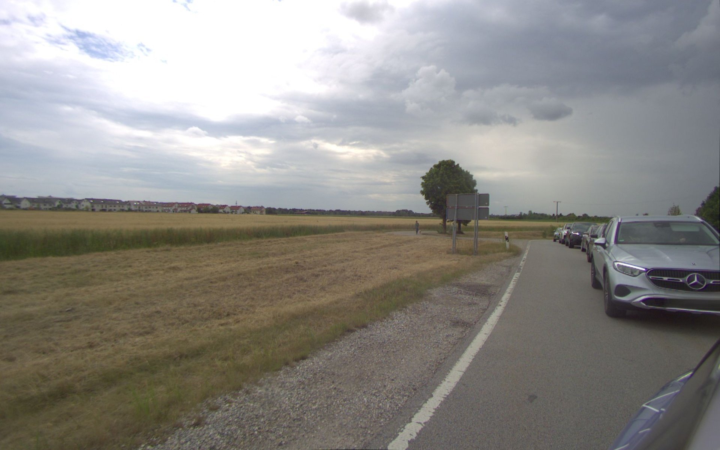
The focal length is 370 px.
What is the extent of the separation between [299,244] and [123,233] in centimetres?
831

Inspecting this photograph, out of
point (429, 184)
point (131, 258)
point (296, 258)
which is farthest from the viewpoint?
point (429, 184)

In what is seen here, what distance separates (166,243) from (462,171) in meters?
34.0

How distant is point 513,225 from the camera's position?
68.6m

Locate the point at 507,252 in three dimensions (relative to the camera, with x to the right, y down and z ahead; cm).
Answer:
(698, 139, 1709)

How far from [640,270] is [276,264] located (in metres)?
9.71

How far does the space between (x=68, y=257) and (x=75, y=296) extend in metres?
6.92

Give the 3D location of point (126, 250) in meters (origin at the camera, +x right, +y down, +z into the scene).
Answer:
(-9.22, 1.16, 15.02)

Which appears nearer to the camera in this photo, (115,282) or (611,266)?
(611,266)

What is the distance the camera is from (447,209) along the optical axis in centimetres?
1905

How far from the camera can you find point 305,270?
11122 millimetres

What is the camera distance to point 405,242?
24.5m

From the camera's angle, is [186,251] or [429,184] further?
[429,184]

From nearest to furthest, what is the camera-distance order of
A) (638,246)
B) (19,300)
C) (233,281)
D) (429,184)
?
(638,246) < (19,300) < (233,281) < (429,184)

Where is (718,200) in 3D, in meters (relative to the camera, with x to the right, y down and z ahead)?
(40.59, -2.20, 41.58)

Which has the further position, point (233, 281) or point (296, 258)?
point (296, 258)

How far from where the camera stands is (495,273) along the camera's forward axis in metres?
10.7

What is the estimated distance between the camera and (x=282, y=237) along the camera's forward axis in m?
25.1

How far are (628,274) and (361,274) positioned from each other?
20.0 ft

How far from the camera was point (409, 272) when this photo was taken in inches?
446

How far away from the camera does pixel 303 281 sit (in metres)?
9.35

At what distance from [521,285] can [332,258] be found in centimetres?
760

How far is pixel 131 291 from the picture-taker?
24.5 ft
